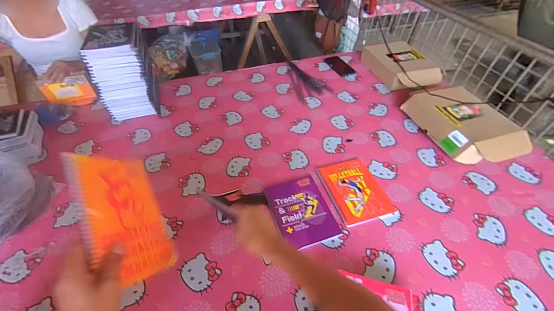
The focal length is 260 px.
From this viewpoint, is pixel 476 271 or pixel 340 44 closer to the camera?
pixel 476 271

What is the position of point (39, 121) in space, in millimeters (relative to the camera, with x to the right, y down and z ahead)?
(-864, -125, 940)

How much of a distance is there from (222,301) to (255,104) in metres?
0.723

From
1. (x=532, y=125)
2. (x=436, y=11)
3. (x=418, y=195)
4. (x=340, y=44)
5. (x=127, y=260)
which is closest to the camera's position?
(x=127, y=260)

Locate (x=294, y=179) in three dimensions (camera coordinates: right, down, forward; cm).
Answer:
(5.3, 7.1, 76.9)

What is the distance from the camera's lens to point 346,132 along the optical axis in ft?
3.032

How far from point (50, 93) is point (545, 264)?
5.414 feet

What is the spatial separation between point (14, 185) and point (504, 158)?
1410mm

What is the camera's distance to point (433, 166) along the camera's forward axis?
0.811 metres

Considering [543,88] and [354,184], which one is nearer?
[354,184]

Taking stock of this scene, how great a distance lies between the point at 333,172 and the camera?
78.6 centimetres

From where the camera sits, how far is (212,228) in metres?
0.668

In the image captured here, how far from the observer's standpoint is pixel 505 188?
747 millimetres

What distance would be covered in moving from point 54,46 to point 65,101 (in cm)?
31.5

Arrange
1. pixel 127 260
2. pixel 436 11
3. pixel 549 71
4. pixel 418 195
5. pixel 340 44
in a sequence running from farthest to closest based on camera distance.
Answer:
pixel 340 44 → pixel 436 11 → pixel 549 71 → pixel 418 195 → pixel 127 260

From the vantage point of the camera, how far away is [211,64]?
229.2 cm

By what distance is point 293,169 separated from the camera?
0.805m

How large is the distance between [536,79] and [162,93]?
139.0 cm

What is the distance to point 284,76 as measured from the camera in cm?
119.6

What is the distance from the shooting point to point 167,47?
220.0cm

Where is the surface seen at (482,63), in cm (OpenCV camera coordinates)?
(81.7, -36.7, 102.4)

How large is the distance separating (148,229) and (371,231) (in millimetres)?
514

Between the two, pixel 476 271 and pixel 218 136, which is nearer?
pixel 476 271
